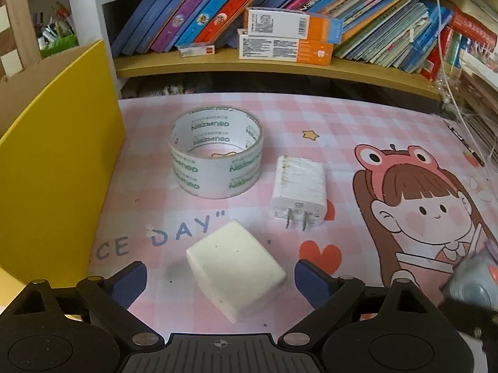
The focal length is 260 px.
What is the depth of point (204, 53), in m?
0.35
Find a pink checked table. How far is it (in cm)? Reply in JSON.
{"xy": [343, 115], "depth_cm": 31.2}
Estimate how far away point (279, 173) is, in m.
0.20
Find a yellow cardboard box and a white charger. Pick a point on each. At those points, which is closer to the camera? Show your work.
Yellow cardboard box: at (49, 184), depth ≈ 12.9 cm
White charger: at (298, 192), depth ≈ 18.6 cm
Compare the depths: 12.9 < 18.6
Closer: yellow cardboard box
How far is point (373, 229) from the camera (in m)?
0.19
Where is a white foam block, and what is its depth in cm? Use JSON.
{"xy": [237, 270], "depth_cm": 14.4}
